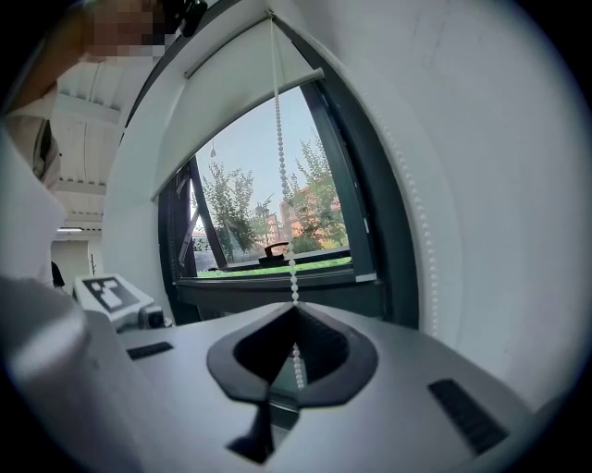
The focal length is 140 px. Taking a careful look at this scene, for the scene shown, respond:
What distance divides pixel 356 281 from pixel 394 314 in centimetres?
7.2

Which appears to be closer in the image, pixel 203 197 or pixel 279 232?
pixel 279 232

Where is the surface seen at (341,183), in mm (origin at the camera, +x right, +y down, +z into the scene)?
(74, -81, 213)

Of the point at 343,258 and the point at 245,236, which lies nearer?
the point at 343,258

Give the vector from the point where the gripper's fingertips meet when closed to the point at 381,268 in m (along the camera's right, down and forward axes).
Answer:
(0.136, 0.000, 0.082)

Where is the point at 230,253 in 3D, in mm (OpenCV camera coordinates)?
(-318, 100, 640)

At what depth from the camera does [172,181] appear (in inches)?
19.86

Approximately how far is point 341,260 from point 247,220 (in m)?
0.402

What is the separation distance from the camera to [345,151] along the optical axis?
0.698 feet

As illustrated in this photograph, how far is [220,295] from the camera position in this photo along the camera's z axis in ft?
1.126

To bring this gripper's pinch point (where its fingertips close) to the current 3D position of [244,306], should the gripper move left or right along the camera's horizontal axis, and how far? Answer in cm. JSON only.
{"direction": "left", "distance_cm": 11.9}

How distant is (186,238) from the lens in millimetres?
548

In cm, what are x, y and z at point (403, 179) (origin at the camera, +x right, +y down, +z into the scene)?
(12.4, -6.2, 13.1)

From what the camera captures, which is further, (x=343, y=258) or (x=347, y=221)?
(x=343, y=258)

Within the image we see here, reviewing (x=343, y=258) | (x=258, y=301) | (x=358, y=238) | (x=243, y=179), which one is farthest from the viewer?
(x=243, y=179)

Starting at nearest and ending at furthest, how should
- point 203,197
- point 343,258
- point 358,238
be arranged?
point 358,238 → point 343,258 → point 203,197

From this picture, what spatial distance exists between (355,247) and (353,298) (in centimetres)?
9.3

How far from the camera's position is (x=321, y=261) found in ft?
1.581

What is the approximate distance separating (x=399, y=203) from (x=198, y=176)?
0.834 metres

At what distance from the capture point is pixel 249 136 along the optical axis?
1.604ft

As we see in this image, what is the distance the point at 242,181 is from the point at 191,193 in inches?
13.01

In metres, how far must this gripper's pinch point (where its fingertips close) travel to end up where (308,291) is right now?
0.153

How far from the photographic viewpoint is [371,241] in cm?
19.7

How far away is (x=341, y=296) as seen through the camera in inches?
8.81

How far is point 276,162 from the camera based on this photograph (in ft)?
1.552

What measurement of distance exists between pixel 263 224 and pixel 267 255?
12.5 cm

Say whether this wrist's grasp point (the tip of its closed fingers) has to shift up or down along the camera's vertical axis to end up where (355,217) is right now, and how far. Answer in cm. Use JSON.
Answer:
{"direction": "up", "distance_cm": 7.7}
